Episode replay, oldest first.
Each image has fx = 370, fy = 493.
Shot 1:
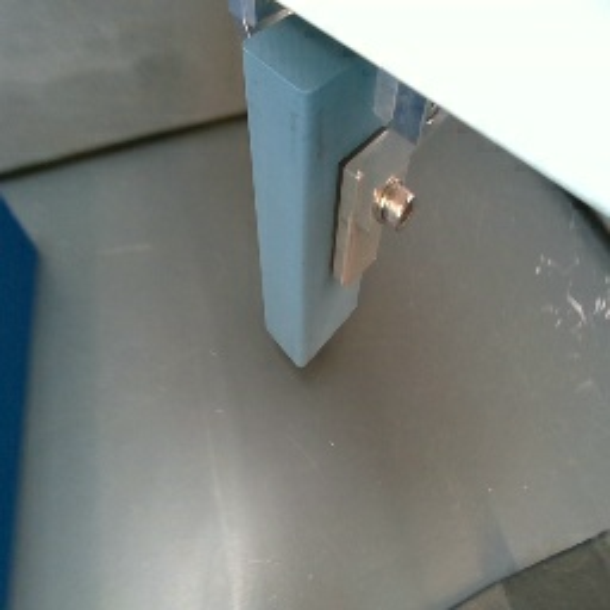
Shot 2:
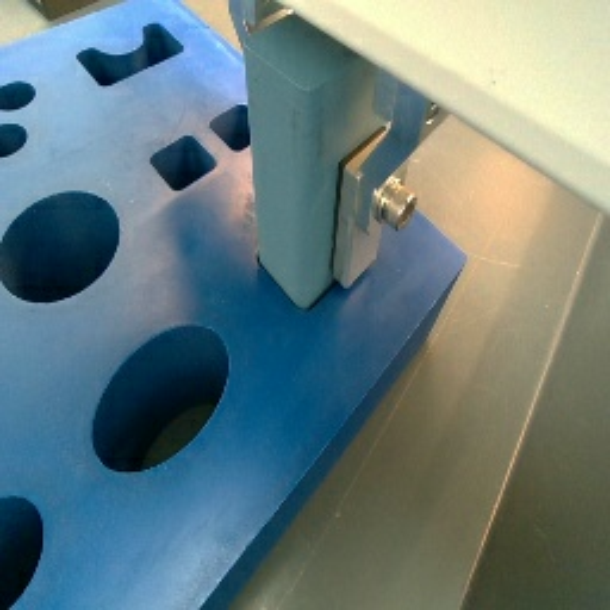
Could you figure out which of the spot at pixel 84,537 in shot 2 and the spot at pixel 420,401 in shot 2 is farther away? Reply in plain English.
Seen from the camera, of the spot at pixel 84,537 in shot 2 and the spot at pixel 420,401 in shot 2 the further one is the spot at pixel 420,401 in shot 2.
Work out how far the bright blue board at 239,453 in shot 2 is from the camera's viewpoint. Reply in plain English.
The depth of the bright blue board at 239,453 in shot 2 is 117mm.
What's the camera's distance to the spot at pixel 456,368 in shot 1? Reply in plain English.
Looking through the camera, the spot at pixel 456,368 in shot 1 is about 192mm away.
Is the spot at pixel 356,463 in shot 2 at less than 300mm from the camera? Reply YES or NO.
YES
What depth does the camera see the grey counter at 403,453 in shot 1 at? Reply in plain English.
From the lens, the grey counter at 403,453 in shot 1 is about 173mm away.
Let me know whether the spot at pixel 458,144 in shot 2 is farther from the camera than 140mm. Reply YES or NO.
YES
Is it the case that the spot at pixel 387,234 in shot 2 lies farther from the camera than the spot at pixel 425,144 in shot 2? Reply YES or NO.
NO
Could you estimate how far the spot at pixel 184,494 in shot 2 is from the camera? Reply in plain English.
The spot at pixel 184,494 in shot 2 has a depth from the camera of 110mm.
